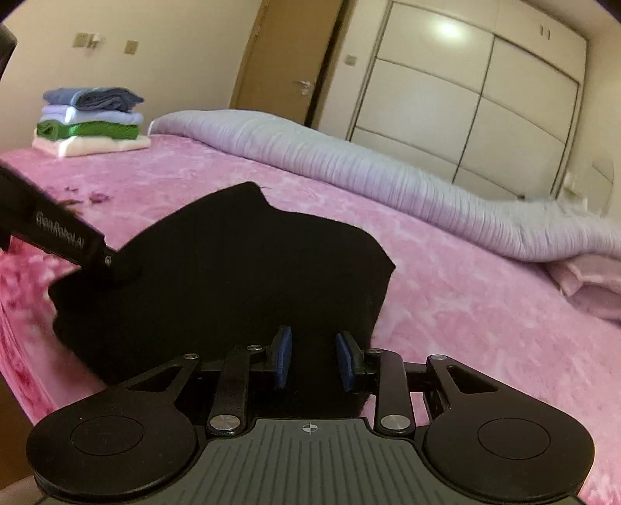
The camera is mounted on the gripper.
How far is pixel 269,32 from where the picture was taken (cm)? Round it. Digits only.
185
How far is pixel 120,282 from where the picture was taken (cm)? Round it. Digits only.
17
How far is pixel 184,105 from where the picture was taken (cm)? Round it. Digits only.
183
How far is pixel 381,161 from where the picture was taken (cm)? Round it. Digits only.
80
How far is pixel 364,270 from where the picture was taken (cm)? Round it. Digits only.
23
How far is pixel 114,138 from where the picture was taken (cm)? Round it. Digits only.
57
